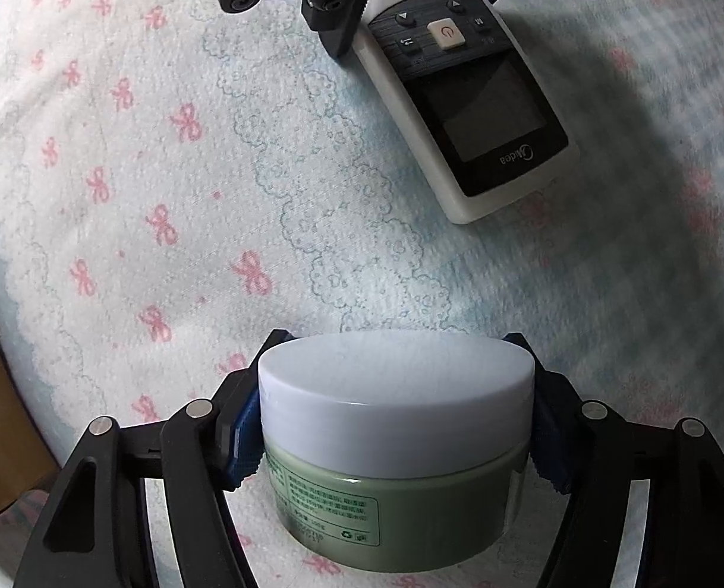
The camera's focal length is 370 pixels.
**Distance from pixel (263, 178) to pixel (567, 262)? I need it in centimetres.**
11.6 centimetres

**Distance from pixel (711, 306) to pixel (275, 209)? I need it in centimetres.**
20.8 centimetres

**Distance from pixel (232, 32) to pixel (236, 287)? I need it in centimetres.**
9.8 centimetres

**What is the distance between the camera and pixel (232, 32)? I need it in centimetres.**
10.9 centimetres

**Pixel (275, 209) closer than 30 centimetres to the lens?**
Yep

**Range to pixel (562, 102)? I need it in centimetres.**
11.8 centimetres

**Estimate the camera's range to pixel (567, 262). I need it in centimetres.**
12.3 centimetres

